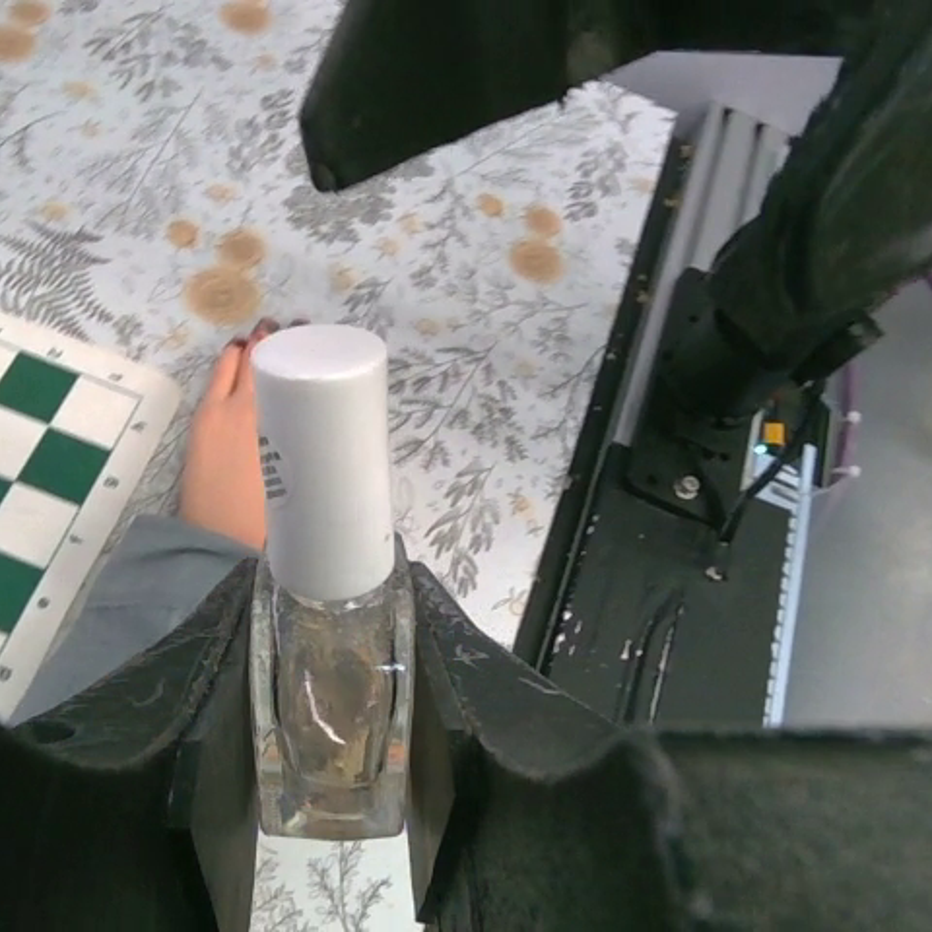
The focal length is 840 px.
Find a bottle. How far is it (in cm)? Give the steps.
Pixel: (332, 645)
Opposite edges: (332, 327), (332, 839)
Span in the image = 839 − 327 = 512 px
Real span ≈ 6.5 cm
Depth = focal length × real span / span in the image = 840 × 6.5 / 512 = 10.7 cm
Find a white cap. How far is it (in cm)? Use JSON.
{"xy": [315, 364], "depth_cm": 9.1}
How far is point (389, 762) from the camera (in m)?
0.105
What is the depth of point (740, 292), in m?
0.438
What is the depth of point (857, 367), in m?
0.586
